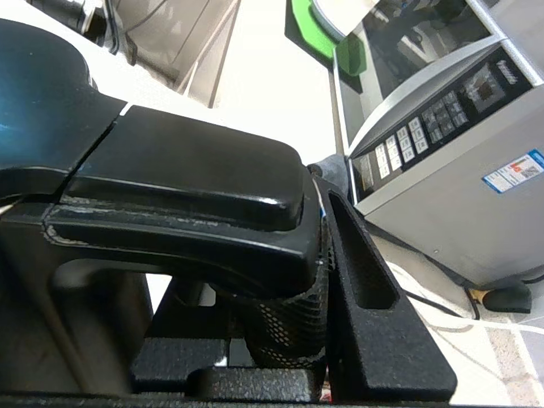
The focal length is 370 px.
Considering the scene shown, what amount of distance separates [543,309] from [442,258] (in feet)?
0.62

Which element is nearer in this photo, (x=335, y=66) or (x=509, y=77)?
(x=509, y=77)

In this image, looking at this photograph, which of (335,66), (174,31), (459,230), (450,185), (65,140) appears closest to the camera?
(65,140)

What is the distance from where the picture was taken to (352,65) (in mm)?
796

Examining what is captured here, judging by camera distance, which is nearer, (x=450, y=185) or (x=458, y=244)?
(x=450, y=185)

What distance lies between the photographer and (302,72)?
793mm

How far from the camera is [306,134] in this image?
0.67 metres

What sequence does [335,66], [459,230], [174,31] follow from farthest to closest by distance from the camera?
1. [174,31]
2. [335,66]
3. [459,230]

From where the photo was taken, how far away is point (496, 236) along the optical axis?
59.7 cm

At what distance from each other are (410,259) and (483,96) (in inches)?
11.25

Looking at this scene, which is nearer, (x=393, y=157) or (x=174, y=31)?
(x=393, y=157)

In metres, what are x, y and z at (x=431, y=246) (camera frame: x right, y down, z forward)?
(0.263, 0.072, 0.629)

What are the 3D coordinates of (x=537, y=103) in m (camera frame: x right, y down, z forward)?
(0.284, -0.108, 0.416)

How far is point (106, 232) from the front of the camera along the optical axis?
0.207ft

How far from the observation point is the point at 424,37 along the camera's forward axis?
0.60 meters

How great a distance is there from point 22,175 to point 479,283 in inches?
31.24

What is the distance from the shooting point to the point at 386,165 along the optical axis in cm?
54.9

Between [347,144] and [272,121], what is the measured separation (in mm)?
140

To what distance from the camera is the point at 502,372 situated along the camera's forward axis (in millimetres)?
640

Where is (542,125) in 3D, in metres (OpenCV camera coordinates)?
(0.303, -0.088, 0.436)

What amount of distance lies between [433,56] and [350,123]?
188mm

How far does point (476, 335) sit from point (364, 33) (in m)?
0.63

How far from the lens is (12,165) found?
0.06 meters
